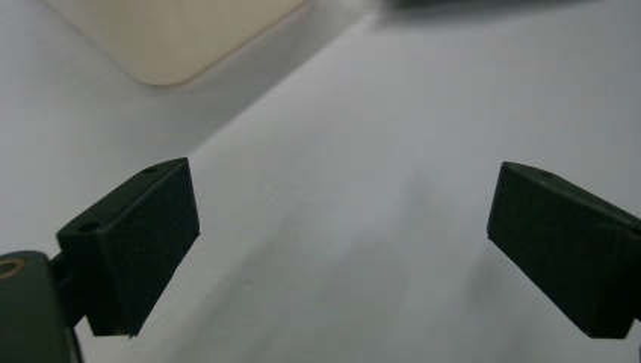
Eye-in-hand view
Is the separation between the point at (254, 324) and the camera under 20 centimeters?
yep
need distance the point at (118, 117) to the point at (463, 221)
Give it in cm. Tell me briefly.
About 17.2 centimeters.
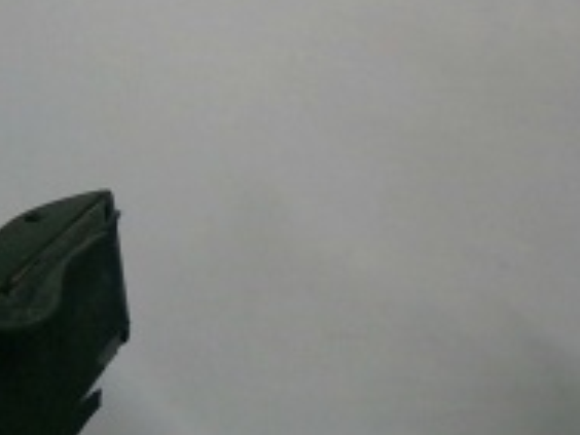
Is the separation between the point at (263, 10) and the camera under 28 centimeters?
yep
need distance the point at (532, 331) to the point at (44, 146)
Give it in cm. Tell me briefly.
About 13.2 centimeters.
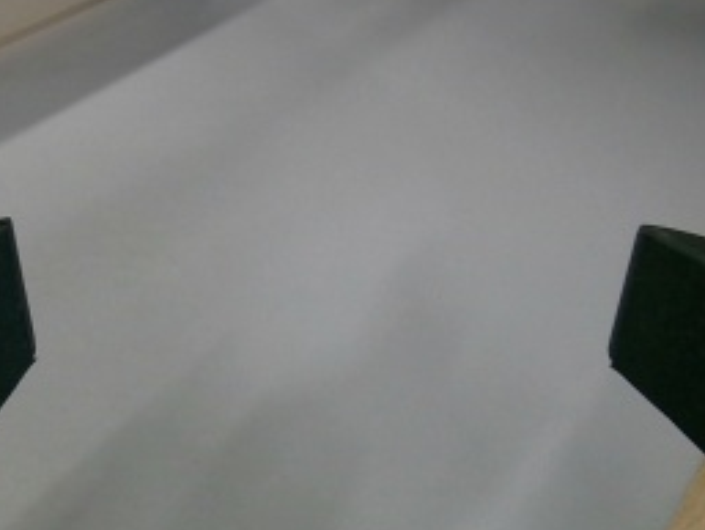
Is the separation between the point at (437, 405) and the camera under 20 centimeters?
yep
need distance the point at (388, 468) to the point at (514, 185)
Give it in cm. Tell me briefly.
About 9.8 centimeters.
